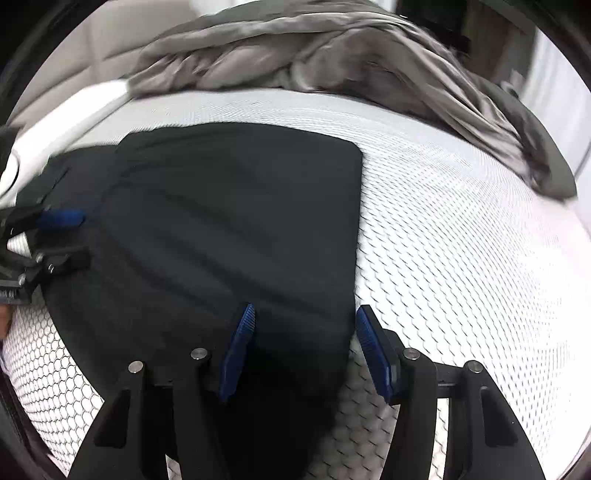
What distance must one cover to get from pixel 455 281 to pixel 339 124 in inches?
13.63

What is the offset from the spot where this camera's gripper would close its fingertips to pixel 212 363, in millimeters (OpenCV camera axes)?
(-33, 2, -61)

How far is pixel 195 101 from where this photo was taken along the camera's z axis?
0.438 metres

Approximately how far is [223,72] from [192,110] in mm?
174

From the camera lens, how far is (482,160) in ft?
1.413

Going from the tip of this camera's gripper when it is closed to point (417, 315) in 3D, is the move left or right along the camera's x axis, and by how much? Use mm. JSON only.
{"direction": "right", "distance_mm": 83}

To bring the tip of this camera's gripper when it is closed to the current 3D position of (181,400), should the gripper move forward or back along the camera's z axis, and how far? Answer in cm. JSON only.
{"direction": "back", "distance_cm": 7.9}

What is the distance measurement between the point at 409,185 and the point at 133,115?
67.2 cm

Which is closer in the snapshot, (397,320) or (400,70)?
(397,320)

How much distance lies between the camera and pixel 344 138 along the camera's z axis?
0.333m

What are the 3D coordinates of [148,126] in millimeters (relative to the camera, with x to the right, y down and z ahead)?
(-328, -269, 345)

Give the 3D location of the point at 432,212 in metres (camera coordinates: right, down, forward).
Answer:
(0.151, -0.047, 0.233)

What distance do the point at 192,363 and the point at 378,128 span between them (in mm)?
483

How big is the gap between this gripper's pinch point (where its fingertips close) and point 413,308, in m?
0.085

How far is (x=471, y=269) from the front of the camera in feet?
0.608

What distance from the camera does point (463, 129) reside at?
1.550ft

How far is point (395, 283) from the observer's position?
166 mm

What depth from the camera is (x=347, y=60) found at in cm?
43.7

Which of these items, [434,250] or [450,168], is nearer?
[434,250]

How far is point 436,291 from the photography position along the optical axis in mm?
165

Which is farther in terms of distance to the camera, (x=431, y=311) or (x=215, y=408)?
(x=431, y=311)

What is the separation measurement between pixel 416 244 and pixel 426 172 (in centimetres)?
17.5

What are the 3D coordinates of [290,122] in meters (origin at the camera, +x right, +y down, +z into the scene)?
(-0.022, -0.231, 0.357)

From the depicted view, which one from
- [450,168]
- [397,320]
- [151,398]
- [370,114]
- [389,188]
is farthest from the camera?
[370,114]

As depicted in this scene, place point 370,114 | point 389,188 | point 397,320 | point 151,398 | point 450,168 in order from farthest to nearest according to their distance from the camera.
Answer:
point 370,114 → point 450,168 → point 389,188 → point 397,320 → point 151,398

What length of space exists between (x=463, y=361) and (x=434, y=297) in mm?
60

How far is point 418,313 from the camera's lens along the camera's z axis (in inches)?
5.95
